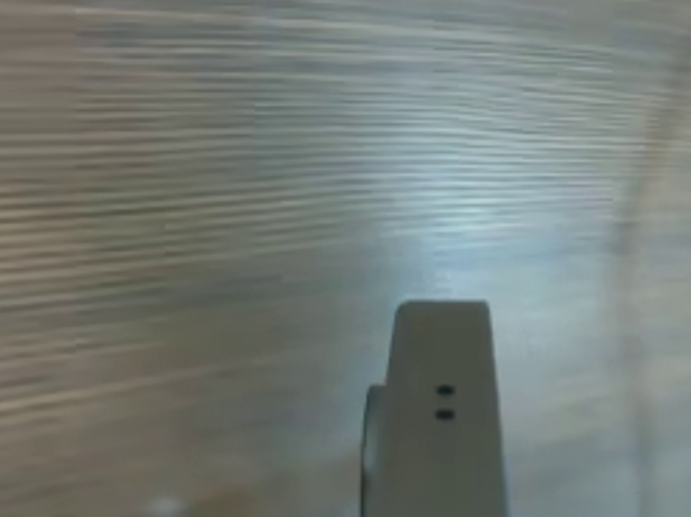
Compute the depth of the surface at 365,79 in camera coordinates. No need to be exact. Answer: 21 cm.
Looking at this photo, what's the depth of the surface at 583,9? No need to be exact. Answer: 25 cm.
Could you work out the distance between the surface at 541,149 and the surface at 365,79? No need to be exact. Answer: 6 cm.
